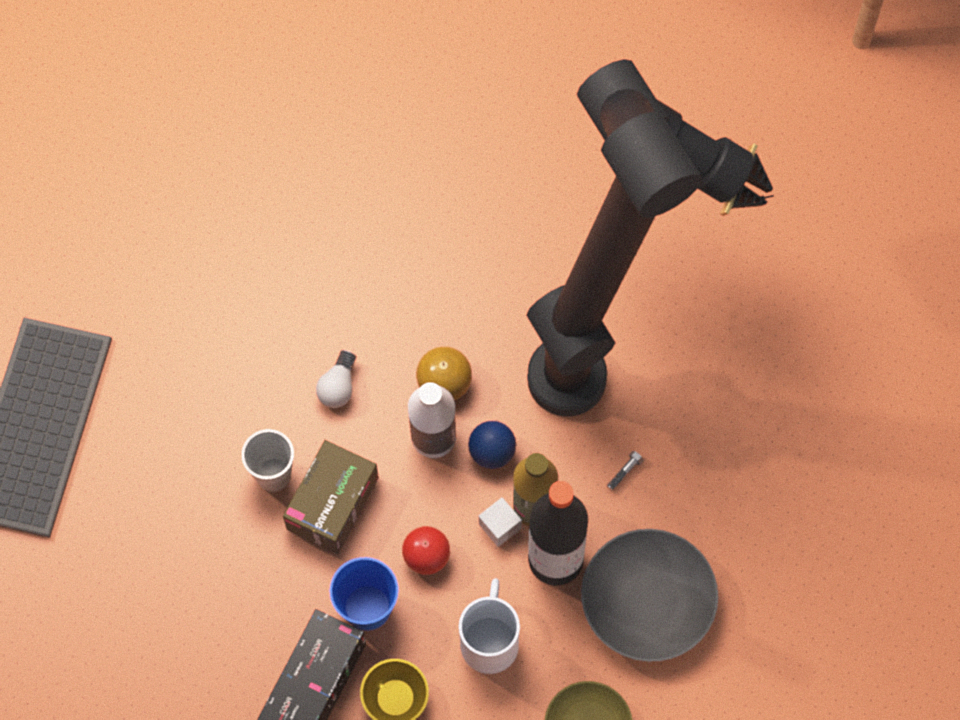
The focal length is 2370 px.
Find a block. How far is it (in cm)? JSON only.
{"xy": [500, 522], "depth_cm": 321.9}
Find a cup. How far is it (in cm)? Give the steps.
Location: (269, 459)
Opposite edges: (268, 430), (268, 490)
Size in the image = 490 - 430 = 60 px
True size ≈ 8.2 cm
Depth = focal length · true size / size in the image = 2370 · 8.2 / 60 = 323.9 cm
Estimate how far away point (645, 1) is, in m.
3.548
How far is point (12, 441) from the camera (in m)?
3.291
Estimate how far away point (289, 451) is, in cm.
322.8
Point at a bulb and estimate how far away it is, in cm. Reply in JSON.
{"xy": [337, 381], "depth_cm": 328.4}
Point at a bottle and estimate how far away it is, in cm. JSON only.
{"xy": [532, 483], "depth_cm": 311.8}
